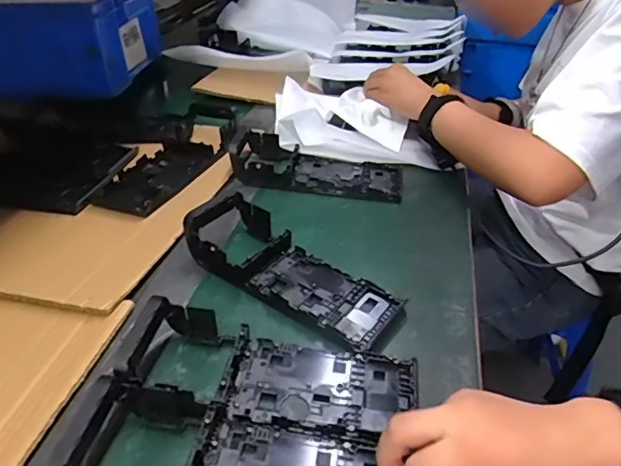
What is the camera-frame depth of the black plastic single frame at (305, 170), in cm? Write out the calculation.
Opposite edges: (229, 152), (402, 190)
Real span across the view ≈ 22.7 cm
Span in the image = √((402 - 229)² + (190 - 152)²) = 177 px
Focal length ≈ 510 px
Depth = focal length · real span / span in the image = 510 · 22.7 / 177 = 65.4 cm
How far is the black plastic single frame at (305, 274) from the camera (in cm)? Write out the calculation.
Opposite edges: (189, 213), (388, 342)
Real span across the view ≈ 22.1 cm
Span in the image = √((388 - 189)² + (342 - 213)²) = 237 px
Depth = focal length · real span / span in the image = 510 · 22.1 / 237 = 47.6 cm
